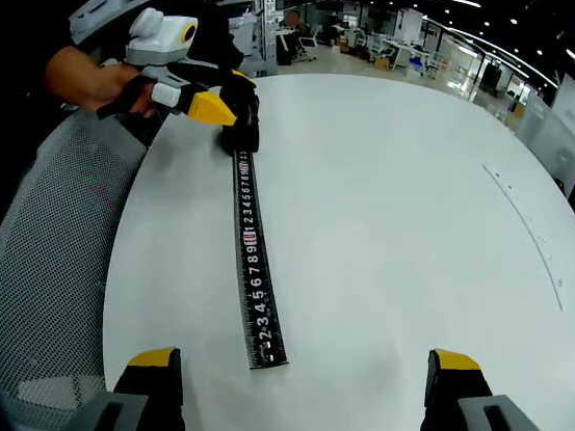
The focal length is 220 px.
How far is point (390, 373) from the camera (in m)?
0.132
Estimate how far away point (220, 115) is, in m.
0.160
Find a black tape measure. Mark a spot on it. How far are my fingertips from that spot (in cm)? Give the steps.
Where the fingertips would meet: pixel (313, 342), depth ≈ 12.5 cm
Black tape measure: pixel (264, 342), depth ≈ 13.2 cm
Ahead = object depth − fingertip depth = 13.2 − 12.5 = 0.7 cm
Right of the fingertips ≈ -3.1 cm
Down from the fingertips ≈ 0.4 cm
Distance = √(ahead² + right² + down²) = √(0.7² + (-3.1)² + 0.4²) = 3.2 cm
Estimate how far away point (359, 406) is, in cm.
12.0
